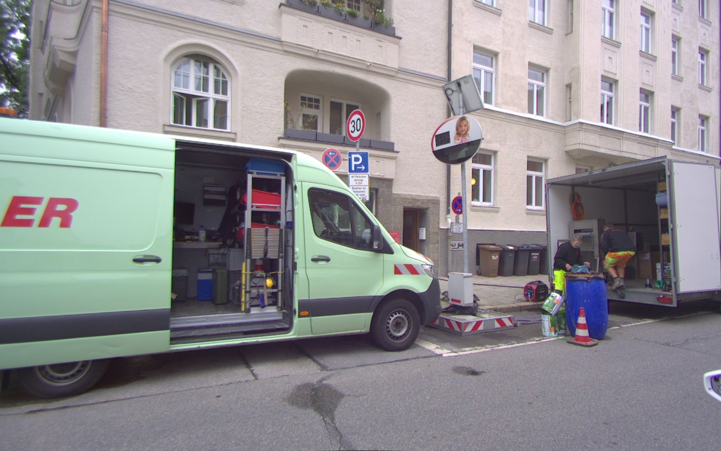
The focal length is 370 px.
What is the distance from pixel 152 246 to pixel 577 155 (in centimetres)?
1655

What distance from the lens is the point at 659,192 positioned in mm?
7162

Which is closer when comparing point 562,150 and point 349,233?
point 349,233

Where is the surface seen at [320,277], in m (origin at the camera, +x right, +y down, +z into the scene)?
(-0.52, 0.57, 4.53)

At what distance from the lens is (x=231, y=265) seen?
5.36 m

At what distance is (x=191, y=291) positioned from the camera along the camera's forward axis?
564 centimetres

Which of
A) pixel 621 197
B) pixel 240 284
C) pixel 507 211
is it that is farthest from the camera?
pixel 507 211

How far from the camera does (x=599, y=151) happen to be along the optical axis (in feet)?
51.8

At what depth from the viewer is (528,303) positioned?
325 inches

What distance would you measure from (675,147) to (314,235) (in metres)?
22.5

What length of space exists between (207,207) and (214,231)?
37 cm

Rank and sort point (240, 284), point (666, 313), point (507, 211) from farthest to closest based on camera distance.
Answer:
point (507, 211) → point (666, 313) → point (240, 284)

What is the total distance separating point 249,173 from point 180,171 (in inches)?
63.4

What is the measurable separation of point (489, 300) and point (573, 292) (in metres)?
2.77

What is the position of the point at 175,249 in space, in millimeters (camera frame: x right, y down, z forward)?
(-2810, 301, 5524)

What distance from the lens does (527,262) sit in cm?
1352

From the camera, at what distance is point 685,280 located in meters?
6.53

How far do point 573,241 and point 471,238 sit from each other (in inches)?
225

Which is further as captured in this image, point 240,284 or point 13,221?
point 240,284

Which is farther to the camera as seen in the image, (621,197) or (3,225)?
(621,197)

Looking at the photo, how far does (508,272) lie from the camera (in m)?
13.2

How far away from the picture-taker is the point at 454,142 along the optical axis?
649 centimetres

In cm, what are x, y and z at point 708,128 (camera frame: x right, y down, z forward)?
(1954, -541, 2091)
